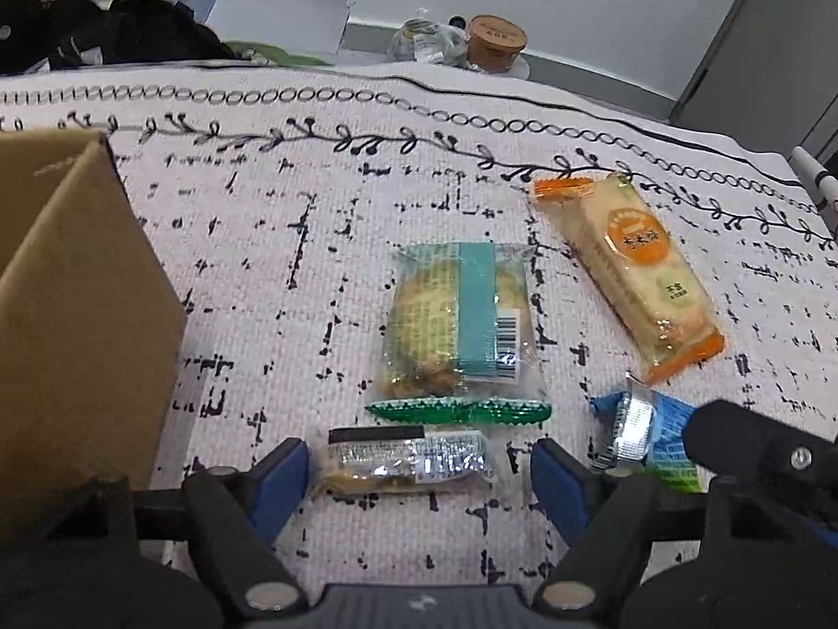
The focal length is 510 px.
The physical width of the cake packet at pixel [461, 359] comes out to 4.9 centimeters.
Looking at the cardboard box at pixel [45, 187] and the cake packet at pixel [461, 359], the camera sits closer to the cardboard box.
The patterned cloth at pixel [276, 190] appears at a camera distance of 20.9 centimeters.
